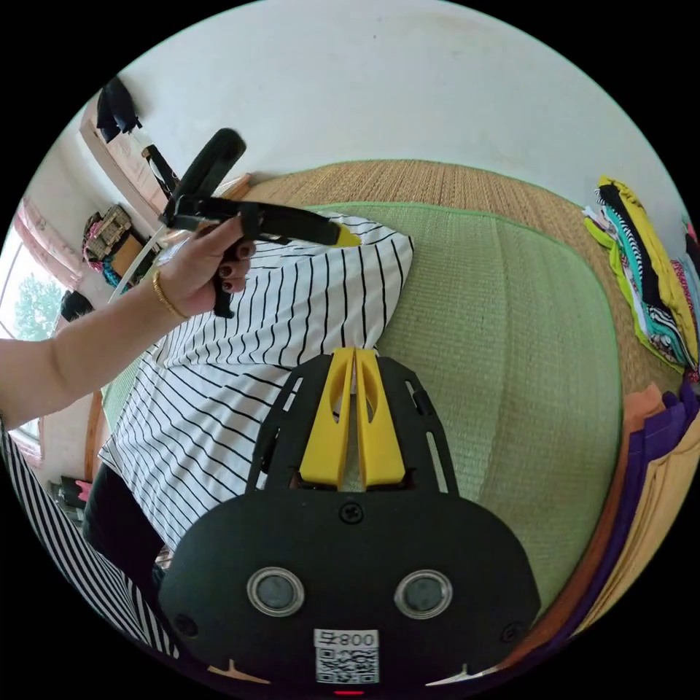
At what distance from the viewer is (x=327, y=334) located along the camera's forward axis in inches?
10.25

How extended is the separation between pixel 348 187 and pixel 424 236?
0.295 meters

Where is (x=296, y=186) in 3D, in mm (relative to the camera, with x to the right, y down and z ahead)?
(-187, -548, 514)

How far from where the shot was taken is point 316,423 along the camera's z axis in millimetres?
75

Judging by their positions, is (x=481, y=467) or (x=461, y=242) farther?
(x=461, y=242)

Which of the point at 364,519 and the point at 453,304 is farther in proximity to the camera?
the point at 453,304

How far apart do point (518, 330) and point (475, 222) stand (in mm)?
233

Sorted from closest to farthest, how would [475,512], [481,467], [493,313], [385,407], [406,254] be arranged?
[475,512] < [385,407] < [481,467] < [493,313] < [406,254]

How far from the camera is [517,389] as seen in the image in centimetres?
18.5

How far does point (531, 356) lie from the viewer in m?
0.193

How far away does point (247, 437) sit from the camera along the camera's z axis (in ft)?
0.758

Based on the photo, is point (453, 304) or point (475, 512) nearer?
point (475, 512)

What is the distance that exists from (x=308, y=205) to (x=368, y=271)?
12.78 inches

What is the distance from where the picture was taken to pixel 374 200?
380mm

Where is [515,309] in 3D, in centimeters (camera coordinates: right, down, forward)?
(21.3, -6.2, 21.8)

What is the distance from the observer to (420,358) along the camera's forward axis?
22.9 cm

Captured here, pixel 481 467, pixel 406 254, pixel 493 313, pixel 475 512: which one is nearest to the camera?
pixel 475 512

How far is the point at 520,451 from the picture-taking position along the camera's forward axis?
0.160 m

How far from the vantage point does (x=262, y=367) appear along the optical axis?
0.258 m

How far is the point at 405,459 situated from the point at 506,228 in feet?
1.419

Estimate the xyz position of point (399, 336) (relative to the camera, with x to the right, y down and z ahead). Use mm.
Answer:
(55, -24, 246)

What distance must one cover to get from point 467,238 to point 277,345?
0.352 metres

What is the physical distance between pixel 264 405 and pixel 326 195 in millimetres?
523
